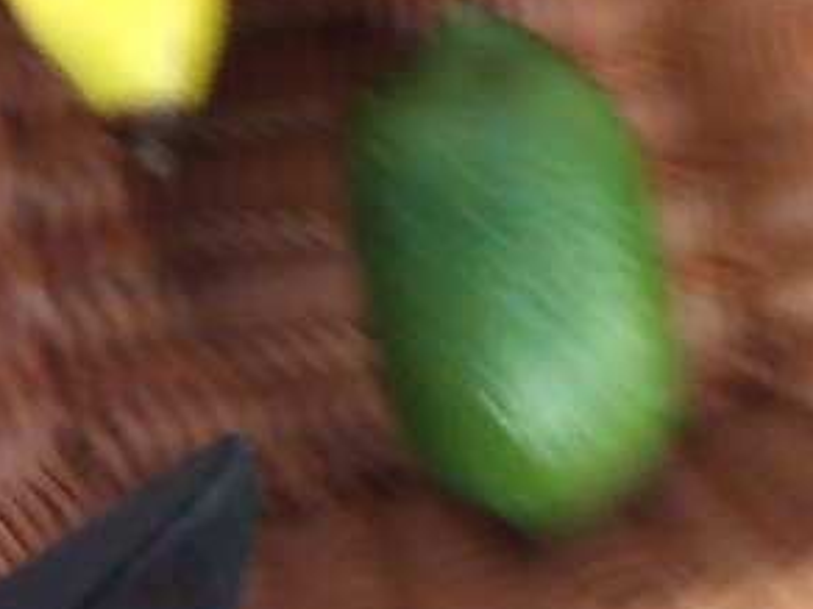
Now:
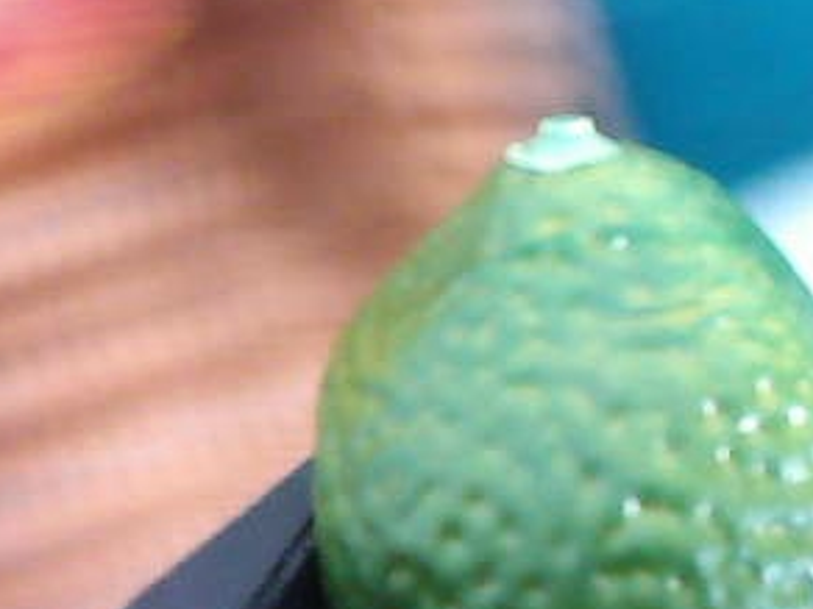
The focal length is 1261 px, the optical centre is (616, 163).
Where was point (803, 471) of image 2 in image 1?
moved
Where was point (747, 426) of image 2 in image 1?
moved
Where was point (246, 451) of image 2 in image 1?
hidden
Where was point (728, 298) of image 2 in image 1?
moved
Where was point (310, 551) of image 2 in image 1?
on the gripper
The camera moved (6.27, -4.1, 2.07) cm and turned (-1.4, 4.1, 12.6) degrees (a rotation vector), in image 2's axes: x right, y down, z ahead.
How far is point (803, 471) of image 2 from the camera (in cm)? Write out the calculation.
Match in image 1: it moved, so can't triangulate
Estimated depth ≈ 8.6 cm
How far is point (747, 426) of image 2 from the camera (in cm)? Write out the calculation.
Match in image 1: it moved, so can't triangulate
Estimated depth ≈ 8.5 cm
